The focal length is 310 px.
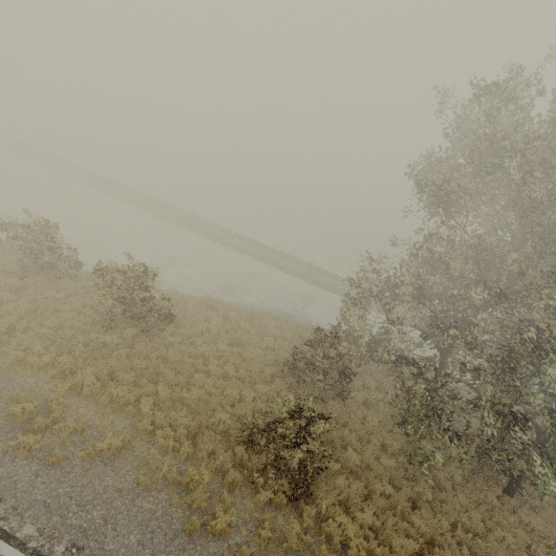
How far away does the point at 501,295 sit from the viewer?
385 inches

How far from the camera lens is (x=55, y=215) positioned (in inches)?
977

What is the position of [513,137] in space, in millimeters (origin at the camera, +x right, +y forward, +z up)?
(7962, 10298, 4761)

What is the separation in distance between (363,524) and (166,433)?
20.6ft

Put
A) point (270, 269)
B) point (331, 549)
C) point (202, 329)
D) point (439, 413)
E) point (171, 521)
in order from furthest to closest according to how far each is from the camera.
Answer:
point (270, 269)
point (202, 329)
point (439, 413)
point (331, 549)
point (171, 521)

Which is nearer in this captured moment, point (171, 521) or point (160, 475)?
point (171, 521)

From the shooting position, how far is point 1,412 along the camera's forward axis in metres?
8.25

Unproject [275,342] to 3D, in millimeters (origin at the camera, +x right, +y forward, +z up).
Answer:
(-130, 16589, -3501)

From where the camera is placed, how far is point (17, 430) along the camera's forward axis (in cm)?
797

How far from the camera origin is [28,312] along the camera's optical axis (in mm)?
12528

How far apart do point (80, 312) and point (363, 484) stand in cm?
1330

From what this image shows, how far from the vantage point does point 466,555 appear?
29.5 feet

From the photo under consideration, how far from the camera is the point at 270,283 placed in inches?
1089

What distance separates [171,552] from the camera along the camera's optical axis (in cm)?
674

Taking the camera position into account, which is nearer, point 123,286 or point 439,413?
point 439,413

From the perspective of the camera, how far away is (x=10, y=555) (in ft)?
18.7

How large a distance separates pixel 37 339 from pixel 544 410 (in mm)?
16977

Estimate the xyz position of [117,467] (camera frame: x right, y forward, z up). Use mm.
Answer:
(-4188, 7980, -4936)

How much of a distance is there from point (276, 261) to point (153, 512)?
27.2 metres

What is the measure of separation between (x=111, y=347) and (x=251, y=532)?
8.21 metres

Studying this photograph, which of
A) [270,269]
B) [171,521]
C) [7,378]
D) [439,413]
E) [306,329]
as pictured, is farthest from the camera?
[270,269]

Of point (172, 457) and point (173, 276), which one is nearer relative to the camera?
point (172, 457)
